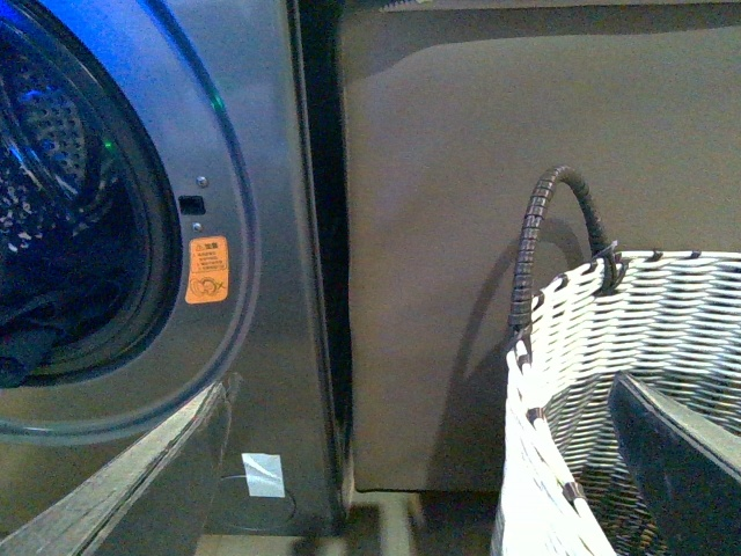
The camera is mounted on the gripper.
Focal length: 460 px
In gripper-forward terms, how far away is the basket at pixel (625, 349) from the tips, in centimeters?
24.9
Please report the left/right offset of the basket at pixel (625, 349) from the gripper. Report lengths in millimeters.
218 right
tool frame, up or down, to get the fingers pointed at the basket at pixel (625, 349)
down
